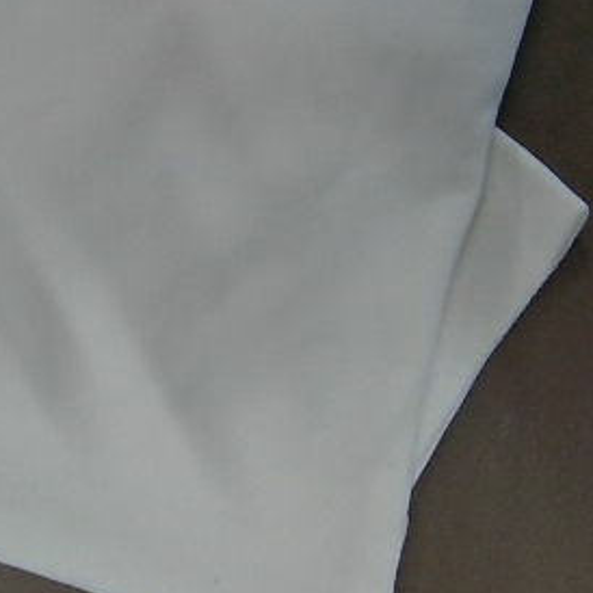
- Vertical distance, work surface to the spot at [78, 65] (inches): 0.0
